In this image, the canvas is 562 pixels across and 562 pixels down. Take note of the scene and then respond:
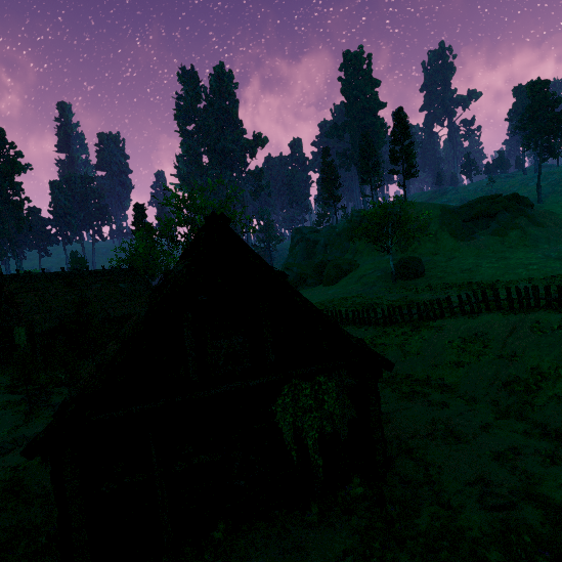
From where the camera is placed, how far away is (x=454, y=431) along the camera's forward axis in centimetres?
1175

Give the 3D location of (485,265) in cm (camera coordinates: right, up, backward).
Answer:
(2370, 177, -3822)

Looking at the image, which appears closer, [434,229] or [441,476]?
[441,476]

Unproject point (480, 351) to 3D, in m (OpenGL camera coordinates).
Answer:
(9.73, -3.44, -16.04)

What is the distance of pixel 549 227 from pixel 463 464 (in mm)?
48722

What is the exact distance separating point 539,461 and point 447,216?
1884 inches

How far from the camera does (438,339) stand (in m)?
18.5

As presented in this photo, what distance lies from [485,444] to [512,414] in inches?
107

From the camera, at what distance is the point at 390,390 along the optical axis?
16.0m

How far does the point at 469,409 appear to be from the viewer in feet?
43.4

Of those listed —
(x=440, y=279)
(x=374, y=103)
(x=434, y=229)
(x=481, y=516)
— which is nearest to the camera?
(x=481, y=516)

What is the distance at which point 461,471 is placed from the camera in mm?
9563

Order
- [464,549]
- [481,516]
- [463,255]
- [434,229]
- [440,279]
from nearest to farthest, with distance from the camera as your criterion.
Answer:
1. [464,549]
2. [481,516]
3. [440,279]
4. [463,255]
5. [434,229]

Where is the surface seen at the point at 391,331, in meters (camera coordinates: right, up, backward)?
(7.30, -3.31, -21.65)

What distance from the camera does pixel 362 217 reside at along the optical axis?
60.3 meters

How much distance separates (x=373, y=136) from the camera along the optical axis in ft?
265

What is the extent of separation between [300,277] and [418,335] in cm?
3596

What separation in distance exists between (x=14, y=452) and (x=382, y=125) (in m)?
87.0

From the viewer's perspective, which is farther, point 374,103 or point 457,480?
point 374,103

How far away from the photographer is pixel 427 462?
10.2 meters

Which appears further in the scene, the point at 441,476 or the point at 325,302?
the point at 325,302

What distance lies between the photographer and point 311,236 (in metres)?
68.2

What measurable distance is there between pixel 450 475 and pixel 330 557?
446cm
